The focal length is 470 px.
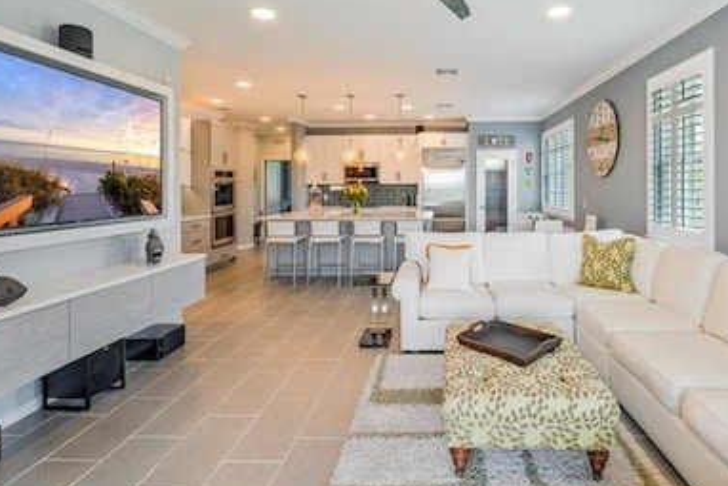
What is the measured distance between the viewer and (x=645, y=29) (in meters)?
3.57

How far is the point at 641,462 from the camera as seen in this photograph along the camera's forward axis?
225cm

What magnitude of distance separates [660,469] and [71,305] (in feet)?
10.2

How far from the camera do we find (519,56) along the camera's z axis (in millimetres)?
4508

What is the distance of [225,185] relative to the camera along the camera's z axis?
8.85 metres

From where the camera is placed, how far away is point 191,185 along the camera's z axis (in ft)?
27.5

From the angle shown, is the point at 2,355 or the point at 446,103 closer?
the point at 2,355

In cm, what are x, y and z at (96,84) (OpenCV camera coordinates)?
(-171, -106, 325)

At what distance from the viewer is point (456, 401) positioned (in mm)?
2178

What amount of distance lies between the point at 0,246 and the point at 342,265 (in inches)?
191

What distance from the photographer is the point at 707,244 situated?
3.21 metres

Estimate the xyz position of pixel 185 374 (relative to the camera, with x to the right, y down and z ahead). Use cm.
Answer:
(-124, 92, 379)

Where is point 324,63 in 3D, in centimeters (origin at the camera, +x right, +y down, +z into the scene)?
(-39, -196, 497)

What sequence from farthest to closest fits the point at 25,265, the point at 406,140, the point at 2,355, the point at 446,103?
the point at 406,140 → the point at 446,103 → the point at 25,265 → the point at 2,355

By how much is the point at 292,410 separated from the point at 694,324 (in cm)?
252

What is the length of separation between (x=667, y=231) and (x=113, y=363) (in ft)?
14.5

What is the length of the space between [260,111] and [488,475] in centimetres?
746

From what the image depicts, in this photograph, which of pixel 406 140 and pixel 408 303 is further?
pixel 406 140

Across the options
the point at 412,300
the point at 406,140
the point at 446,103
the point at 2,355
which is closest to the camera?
the point at 2,355

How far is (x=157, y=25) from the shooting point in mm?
3920

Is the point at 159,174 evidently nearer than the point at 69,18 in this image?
No

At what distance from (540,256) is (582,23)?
208cm

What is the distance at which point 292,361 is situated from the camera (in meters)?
3.93
